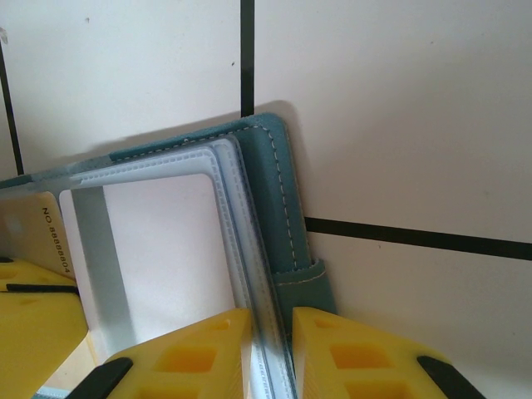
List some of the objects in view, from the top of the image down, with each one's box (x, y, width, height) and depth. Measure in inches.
teal leather card holder: [110, 114, 226, 224], 3.4 in
white plastic card: [60, 175, 174, 187], 3.8 in
gold card: [0, 192, 75, 87], 4.7 in

